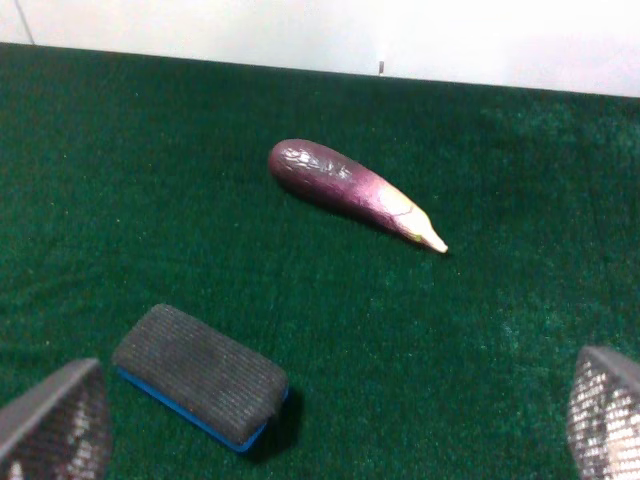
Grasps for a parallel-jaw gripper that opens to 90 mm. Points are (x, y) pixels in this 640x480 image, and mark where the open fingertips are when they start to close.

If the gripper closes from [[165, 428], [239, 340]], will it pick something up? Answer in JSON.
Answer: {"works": true}

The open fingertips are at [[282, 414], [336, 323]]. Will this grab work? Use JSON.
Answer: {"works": false, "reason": "finger_hits_object"}

